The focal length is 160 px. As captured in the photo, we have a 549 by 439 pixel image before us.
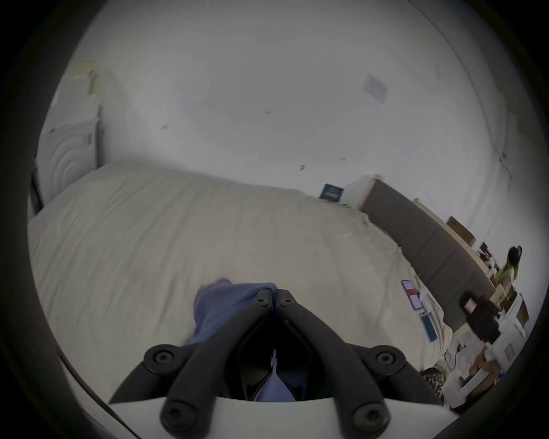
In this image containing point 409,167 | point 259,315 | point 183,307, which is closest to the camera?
point 259,315

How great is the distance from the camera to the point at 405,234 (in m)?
0.750

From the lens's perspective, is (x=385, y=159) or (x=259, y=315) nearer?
(x=259, y=315)

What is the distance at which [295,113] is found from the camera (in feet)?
2.841

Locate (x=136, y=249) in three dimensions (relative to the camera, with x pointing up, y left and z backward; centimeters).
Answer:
(-8.5, 40.3, -35.4)

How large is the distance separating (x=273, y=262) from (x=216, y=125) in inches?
34.34

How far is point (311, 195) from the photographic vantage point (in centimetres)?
120.4

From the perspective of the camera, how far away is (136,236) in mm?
386

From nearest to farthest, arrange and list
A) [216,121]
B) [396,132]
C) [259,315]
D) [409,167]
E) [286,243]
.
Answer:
[259,315], [286,243], [216,121], [396,132], [409,167]

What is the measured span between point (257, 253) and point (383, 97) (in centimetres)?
136.9

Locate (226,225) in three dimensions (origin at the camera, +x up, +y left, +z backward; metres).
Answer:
(-0.022, 0.180, -0.582)

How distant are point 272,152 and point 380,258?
88.5cm

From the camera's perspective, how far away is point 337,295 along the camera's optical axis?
17.89 inches

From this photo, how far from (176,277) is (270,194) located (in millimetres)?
706

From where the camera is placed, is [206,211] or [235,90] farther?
[235,90]

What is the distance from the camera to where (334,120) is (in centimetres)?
90.6

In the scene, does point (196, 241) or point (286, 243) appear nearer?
point (196, 241)

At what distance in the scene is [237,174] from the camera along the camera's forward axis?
3.423 feet

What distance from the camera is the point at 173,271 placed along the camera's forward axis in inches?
14.00

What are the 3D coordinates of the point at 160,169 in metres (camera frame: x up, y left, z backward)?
(0.314, 0.717, -0.822)

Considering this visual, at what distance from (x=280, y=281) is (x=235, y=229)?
254mm

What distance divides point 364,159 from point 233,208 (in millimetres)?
1049

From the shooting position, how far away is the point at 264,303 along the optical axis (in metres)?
0.088
